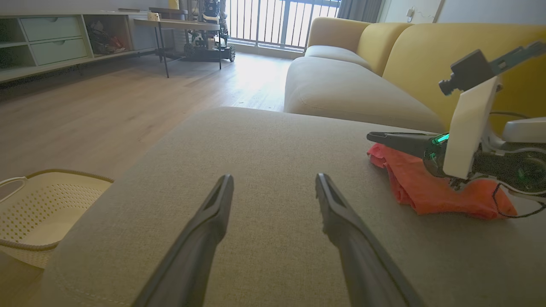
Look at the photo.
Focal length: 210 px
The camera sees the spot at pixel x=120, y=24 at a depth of 2.0 meters.
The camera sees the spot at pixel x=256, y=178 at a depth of 0.3 meters.
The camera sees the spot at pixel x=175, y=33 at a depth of 2.8 meters.
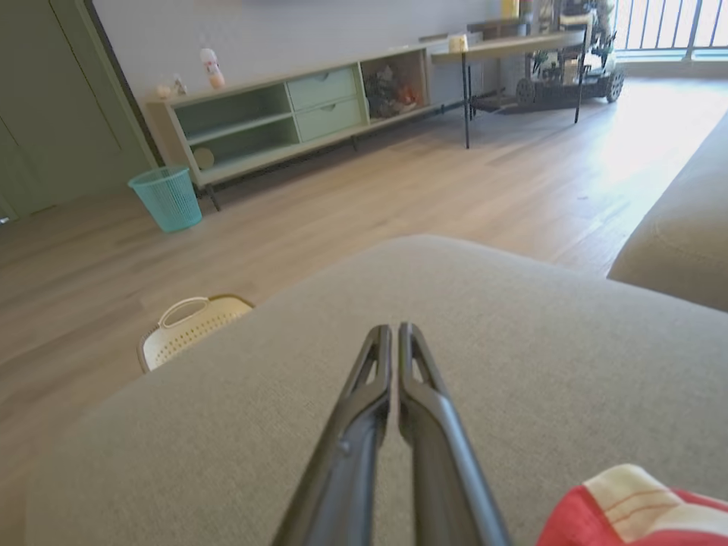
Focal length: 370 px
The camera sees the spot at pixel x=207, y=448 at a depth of 0.3 meters.
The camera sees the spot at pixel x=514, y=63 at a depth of 2.9 meters.
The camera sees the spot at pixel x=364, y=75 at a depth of 2.5 meters.
